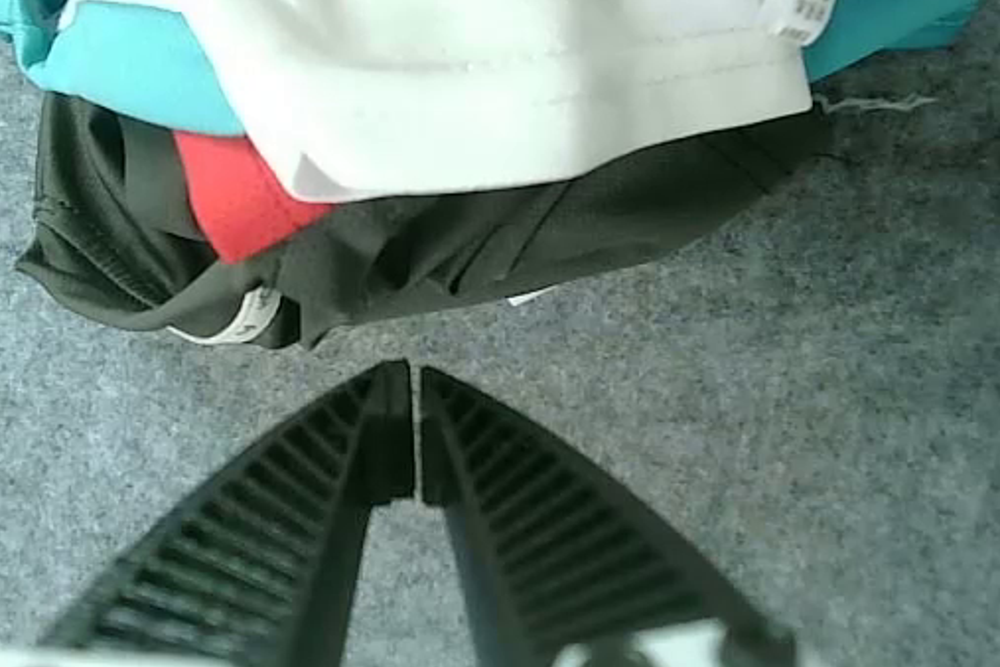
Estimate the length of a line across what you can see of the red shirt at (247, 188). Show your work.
Actual size: about 1.8 cm
Edge pixels: (218, 139), (280, 242)
Size in the image = sqrt((280 - 218)^2 + (242 - 139)^2) = 120 px
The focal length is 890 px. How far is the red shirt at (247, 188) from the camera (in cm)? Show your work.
Distance = focal length * actual size / size in the image = 890 * 1.8 / 120 = 13.3 cm
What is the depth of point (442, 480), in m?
0.11
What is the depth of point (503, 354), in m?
0.23
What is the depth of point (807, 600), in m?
0.21
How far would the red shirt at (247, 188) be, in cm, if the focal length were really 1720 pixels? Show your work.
Distance = focal length * actual size / size in the image = 1720 * 1.8 / 120 = 25.8 cm
